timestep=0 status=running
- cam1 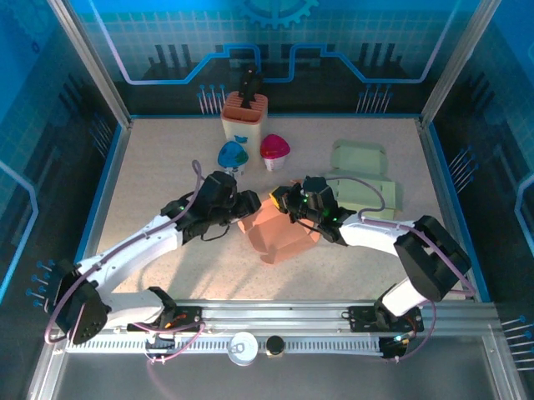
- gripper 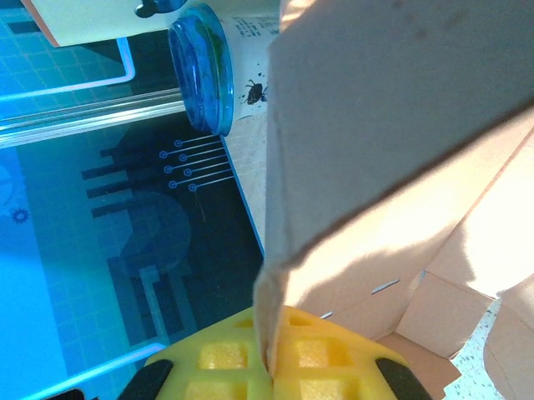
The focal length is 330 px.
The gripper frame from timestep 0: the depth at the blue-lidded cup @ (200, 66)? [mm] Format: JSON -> {"result_mm": 222}
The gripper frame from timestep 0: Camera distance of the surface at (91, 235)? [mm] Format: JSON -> {"result_mm": 651}
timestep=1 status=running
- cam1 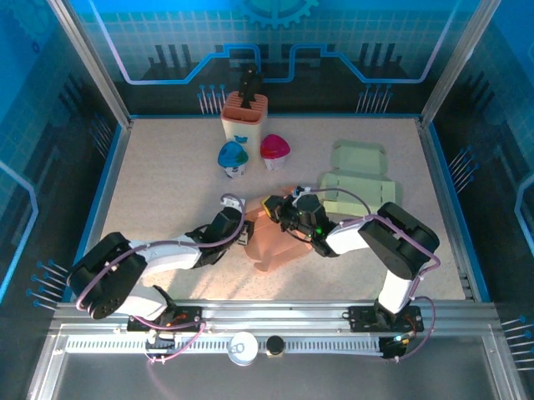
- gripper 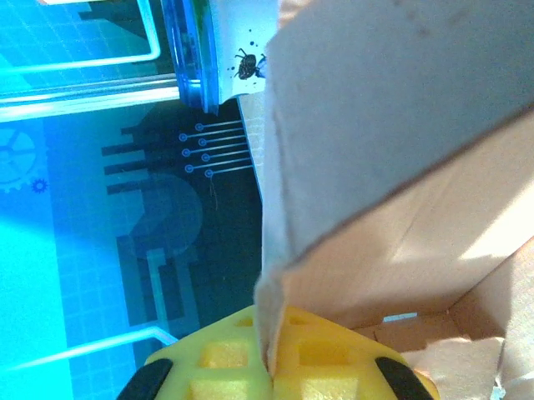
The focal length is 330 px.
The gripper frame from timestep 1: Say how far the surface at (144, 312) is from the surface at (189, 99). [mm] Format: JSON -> {"result_mm": 510}
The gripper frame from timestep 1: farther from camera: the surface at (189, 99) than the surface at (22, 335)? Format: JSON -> {"result": false}
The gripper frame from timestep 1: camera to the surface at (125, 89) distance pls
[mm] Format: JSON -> {"result_mm": 692}
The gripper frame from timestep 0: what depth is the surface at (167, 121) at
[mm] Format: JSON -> {"result_mm": 754}
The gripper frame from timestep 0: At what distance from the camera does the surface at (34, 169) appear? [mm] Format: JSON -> {"result_mm": 661}
